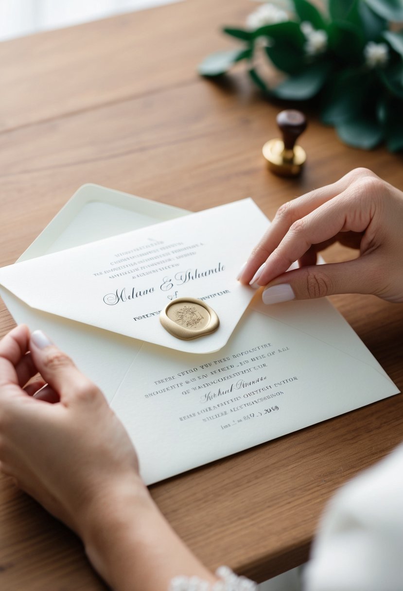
- Any idea how wide the wax seal stamp seen at [287, 146] is, in cm? Reply in plain English.
- In reality, the wax seal stamp seen at [287, 146] is 2.6 cm wide.
- how far between the gold wax seal seen at [188, 319] and the wax seal stamp seen at [287, 146]
Report lengths in cm. Reply in plain English.
- The 3D distance between the gold wax seal seen at [188, 319] and the wax seal stamp seen at [287, 146] comes to 16.7 cm.
- If I'm looking through this camera, how far away is the wax seal stamp seen at [287, 146], in cm? Reply in plain English.
- The range from the camera to the wax seal stamp seen at [287, 146] is 56.0 cm.
- Looking at the gold wax seal, how wide is it, in cm? Reply in plain English.
- The gold wax seal measures 2.2 cm across.
- What's the biggest dimension of the gold wax seal, in cm? Reply in plain English.
- At its longest, the gold wax seal measures roughly 3.2 cm.
- Along the viewing direction, how far away is the gold wax seal, in cm? Reply in plain English.
- The z-distance from the camera to the gold wax seal is 45.1 cm.
